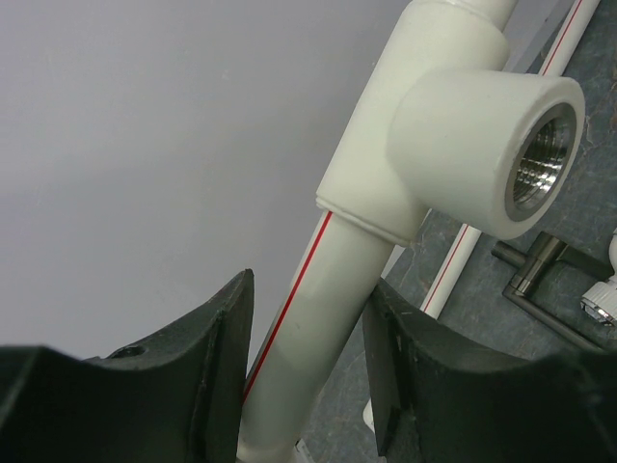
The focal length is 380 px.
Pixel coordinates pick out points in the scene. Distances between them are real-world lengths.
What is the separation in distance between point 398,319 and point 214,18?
34.7 centimetres

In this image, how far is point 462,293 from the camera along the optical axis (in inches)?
19.25

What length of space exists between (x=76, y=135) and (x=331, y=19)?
273 mm

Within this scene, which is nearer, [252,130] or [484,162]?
[484,162]

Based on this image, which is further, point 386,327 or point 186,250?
point 186,250

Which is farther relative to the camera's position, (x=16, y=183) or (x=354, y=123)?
(x=16, y=183)

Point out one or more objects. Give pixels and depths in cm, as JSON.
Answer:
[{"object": "empty tee socket", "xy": [463, 145], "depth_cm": 8.6}]

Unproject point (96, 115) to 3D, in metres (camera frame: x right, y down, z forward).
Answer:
(-0.196, -0.106, 0.337)

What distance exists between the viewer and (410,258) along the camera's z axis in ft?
1.85

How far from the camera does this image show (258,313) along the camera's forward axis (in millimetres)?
546

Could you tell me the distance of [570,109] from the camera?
87 mm

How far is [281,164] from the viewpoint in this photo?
446mm

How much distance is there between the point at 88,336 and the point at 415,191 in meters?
0.47

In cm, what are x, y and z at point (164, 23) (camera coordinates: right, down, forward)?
(-13.1, -18.3, 32.7)

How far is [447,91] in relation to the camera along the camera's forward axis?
0.303 ft

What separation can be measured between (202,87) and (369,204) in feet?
1.04

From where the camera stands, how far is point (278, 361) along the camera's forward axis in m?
0.12

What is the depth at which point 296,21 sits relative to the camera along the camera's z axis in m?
0.38
